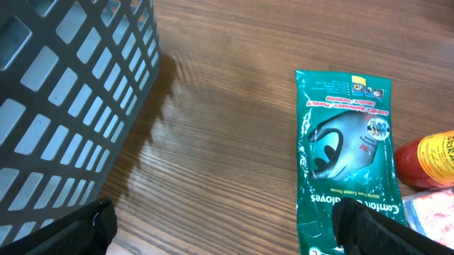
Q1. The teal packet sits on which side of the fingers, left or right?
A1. right

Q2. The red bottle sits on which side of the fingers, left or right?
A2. right

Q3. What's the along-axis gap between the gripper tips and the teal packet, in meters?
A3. 0.179

